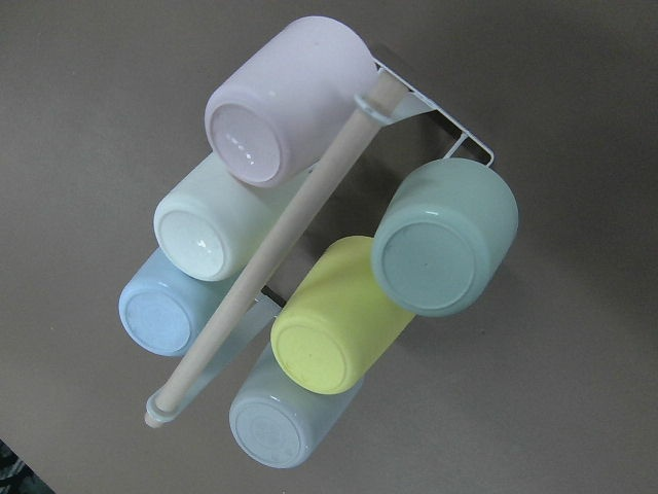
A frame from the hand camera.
What's the depth to pixel (429, 225)?
=> 21.8cm
What's the depth to pixel (79, 317)?
=> 53.6cm
What's the depth to pixel (75, 41)?
=> 43.7cm
What's the depth to pixel (78, 204)?
=> 48.9cm
What's the depth to pixel (396, 66)?
=> 35.6cm
